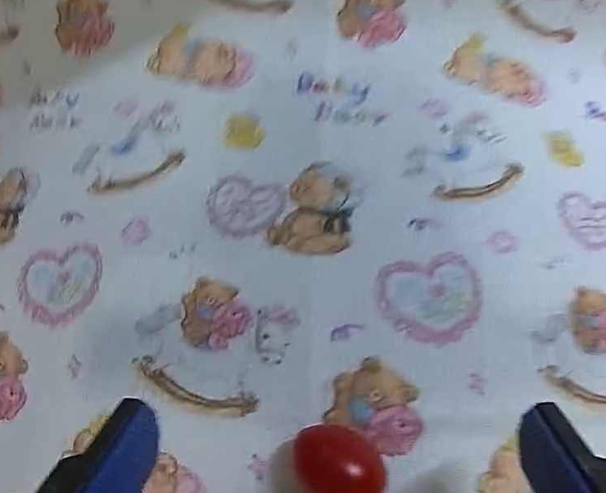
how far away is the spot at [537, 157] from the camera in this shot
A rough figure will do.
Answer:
0.18 m
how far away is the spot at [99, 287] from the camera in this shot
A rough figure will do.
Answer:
0.17 m
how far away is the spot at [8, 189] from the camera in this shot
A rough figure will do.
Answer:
0.19 m
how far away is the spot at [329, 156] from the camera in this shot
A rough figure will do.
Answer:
0.19 m
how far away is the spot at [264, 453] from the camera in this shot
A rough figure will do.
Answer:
0.14 m
